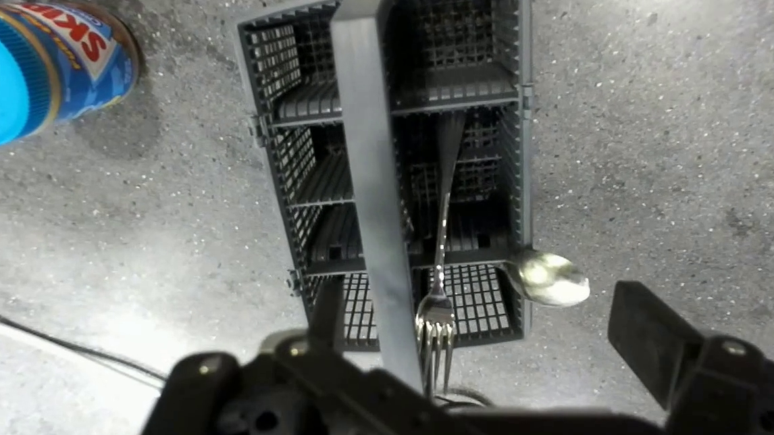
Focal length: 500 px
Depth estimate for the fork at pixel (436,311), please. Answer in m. Roughly 0.293 metres.
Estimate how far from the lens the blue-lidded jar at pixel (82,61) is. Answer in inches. Roughly 12.5 inches.
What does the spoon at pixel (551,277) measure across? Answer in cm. Roughly 3.0 centimetres.
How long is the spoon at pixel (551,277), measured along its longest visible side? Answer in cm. Roughly 5.5 centimetres.
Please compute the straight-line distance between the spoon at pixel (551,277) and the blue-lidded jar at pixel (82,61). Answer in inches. Roughly 12.6 inches.
